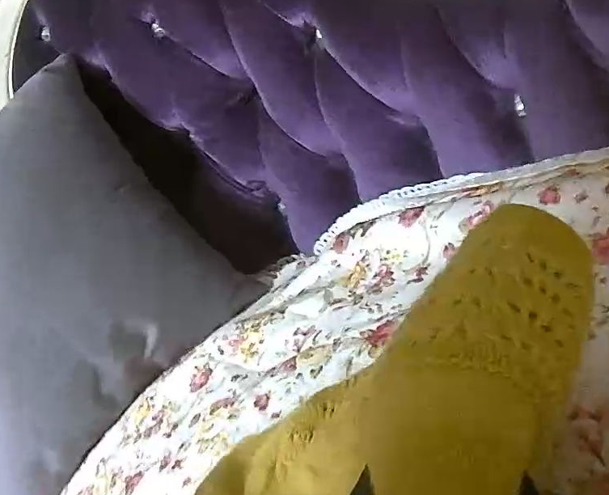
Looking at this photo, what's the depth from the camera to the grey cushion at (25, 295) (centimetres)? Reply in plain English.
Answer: Seen from the camera, the grey cushion at (25, 295) lies at a depth of 51.6 centimetres.
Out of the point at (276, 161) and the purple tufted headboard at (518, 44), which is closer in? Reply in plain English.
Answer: Between the purple tufted headboard at (518, 44) and the point at (276, 161), the nearer to the camera turns out to be the purple tufted headboard at (518, 44).
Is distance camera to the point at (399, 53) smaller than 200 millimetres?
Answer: No
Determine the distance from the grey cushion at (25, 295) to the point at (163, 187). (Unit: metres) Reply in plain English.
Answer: Taking depth into account, the grey cushion at (25, 295) and the point at (163, 187) are 0.175 metres apart.
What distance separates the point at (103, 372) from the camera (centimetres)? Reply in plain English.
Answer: The range from the camera to the point at (103, 372) is 51.5 centimetres.
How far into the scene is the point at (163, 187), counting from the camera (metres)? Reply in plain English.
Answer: In this image, the depth of the point at (163, 187) is roughly 0.604 metres.
